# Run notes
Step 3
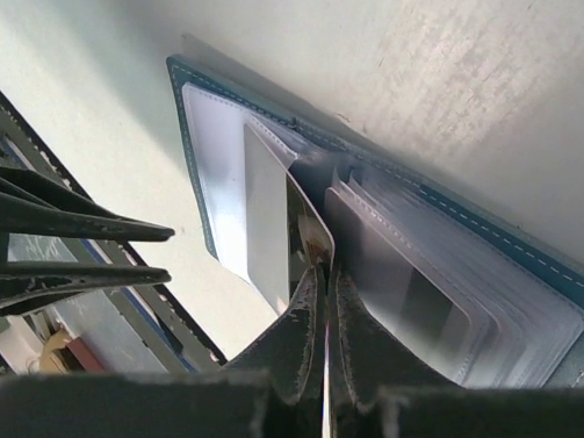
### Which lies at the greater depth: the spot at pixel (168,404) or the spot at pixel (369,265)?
spot at pixel (369,265)

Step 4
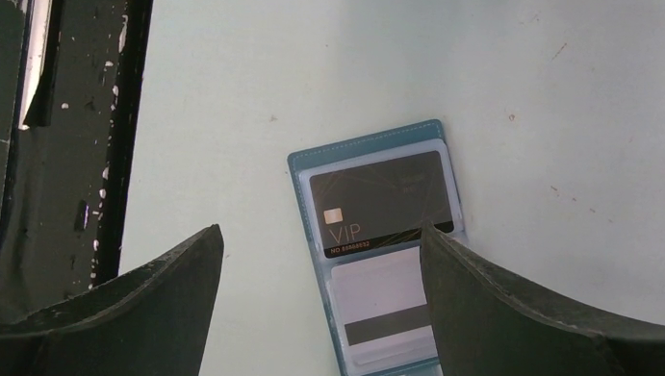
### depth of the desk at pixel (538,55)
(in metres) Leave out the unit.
0.286

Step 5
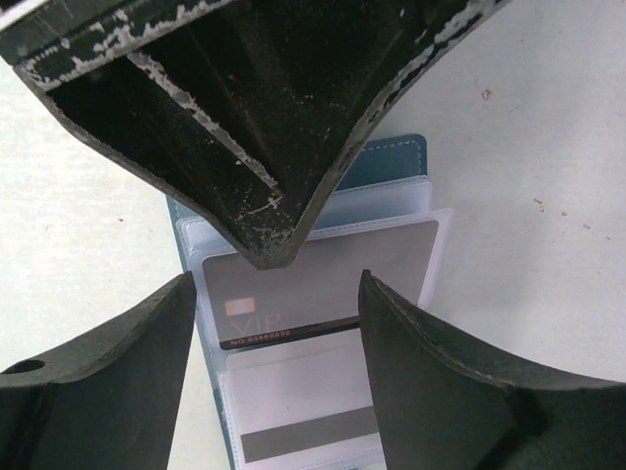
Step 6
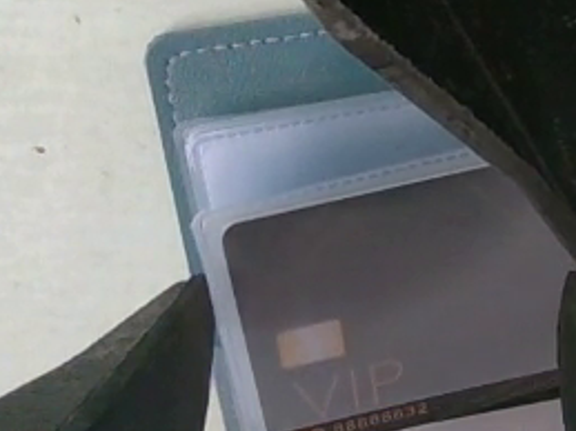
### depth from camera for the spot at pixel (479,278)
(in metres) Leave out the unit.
0.170

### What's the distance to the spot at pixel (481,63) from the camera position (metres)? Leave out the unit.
0.095

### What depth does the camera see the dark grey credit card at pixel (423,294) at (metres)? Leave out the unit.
0.170

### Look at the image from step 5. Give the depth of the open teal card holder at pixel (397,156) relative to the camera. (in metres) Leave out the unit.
0.175

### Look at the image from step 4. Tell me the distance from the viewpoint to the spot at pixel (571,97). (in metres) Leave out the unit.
0.288

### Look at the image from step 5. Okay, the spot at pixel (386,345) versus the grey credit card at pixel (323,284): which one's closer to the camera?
spot at pixel (386,345)

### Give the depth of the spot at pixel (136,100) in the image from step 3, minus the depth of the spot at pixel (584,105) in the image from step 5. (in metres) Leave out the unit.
0.032

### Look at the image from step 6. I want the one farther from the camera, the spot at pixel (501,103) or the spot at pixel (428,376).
spot at pixel (428,376)

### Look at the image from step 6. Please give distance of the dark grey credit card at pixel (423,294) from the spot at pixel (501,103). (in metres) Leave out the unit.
0.076

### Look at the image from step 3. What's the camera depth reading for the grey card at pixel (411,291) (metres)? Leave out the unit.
0.122

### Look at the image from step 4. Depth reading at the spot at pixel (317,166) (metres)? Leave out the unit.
0.266

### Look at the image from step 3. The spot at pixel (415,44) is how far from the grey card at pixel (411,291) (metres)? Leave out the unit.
0.058

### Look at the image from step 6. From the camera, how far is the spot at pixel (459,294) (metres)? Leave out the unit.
0.170

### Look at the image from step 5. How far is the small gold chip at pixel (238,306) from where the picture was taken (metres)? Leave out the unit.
0.167

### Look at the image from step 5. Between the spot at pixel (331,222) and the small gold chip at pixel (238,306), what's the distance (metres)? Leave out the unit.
0.049

